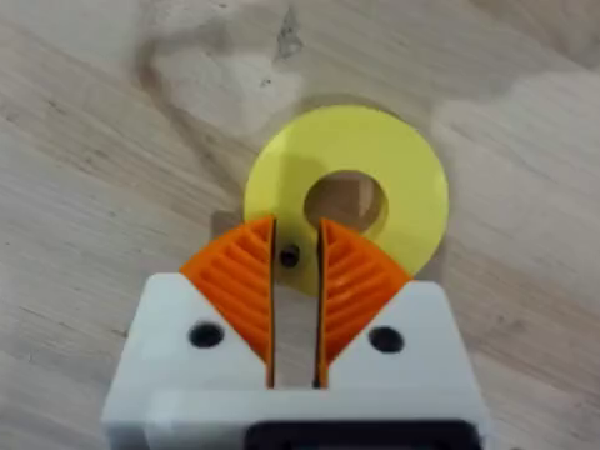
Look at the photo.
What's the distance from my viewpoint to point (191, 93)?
8.0 in
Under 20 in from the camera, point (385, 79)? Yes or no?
yes
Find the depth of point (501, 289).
9.4 in
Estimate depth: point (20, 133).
8.1 in
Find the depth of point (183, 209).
8.6 in
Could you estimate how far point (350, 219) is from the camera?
8.7 in
